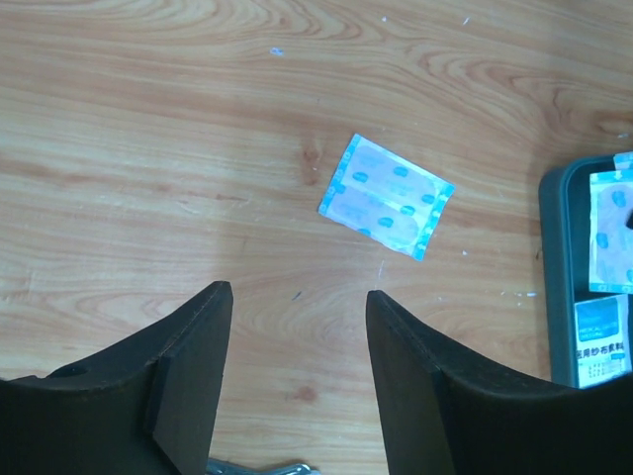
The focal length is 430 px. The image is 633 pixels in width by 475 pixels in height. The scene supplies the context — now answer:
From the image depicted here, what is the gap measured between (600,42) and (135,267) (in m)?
0.398

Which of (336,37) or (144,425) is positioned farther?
(336,37)

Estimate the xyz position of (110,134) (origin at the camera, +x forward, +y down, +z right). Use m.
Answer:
(0.275, -0.068, -0.136)

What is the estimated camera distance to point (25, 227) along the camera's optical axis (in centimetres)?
26.8

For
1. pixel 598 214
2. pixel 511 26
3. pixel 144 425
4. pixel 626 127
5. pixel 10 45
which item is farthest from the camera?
pixel 626 127

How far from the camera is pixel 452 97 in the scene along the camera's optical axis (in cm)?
32.5

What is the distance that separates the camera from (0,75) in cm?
25.9

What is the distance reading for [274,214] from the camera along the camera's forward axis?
0.302 meters

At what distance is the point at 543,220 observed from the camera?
345mm

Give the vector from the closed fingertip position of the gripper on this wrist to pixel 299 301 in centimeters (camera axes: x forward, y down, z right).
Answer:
(16.2, 2.6, -0.6)

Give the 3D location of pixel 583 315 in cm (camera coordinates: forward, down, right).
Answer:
(34.8, 6.2, 21.4)

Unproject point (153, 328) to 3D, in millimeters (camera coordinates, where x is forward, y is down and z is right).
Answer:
(98, 21, -38)

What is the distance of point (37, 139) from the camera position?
0.266 m

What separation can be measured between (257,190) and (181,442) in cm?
22.6

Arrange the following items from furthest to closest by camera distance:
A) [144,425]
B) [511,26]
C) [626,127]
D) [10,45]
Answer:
[626,127], [511,26], [10,45], [144,425]

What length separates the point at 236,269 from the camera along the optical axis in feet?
0.982

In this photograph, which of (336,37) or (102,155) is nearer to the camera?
(102,155)

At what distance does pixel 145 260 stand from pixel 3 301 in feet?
0.308

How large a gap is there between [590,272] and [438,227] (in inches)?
4.50

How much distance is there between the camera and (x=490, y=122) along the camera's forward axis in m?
0.333

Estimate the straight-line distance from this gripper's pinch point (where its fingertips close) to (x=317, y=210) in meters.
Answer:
0.165

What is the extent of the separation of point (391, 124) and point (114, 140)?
7.61 inches

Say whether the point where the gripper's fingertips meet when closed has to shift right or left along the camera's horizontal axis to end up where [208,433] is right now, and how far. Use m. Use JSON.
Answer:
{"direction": "left", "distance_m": 0.022}

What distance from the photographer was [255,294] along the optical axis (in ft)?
0.995

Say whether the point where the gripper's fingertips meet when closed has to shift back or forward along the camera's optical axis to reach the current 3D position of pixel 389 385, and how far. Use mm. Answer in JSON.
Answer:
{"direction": "back", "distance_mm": 42}

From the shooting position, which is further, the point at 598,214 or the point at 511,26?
the point at 511,26

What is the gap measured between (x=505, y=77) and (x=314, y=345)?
25.2cm
